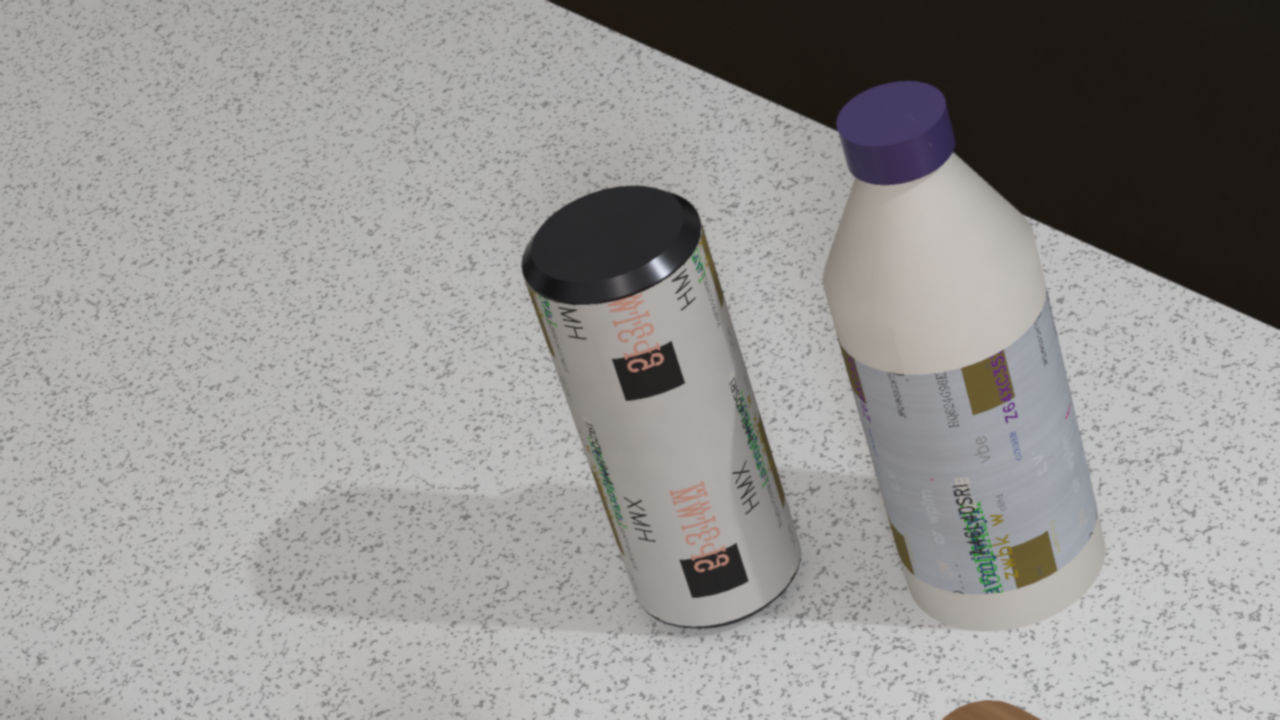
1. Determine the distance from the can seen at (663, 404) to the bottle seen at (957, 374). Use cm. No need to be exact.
9
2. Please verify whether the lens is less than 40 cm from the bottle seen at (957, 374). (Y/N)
N
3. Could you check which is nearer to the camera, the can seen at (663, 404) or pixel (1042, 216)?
can seen at (663, 404)
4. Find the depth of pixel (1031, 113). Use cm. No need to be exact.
126
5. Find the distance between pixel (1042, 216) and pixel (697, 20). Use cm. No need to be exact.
21
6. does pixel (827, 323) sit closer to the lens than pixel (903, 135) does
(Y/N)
N
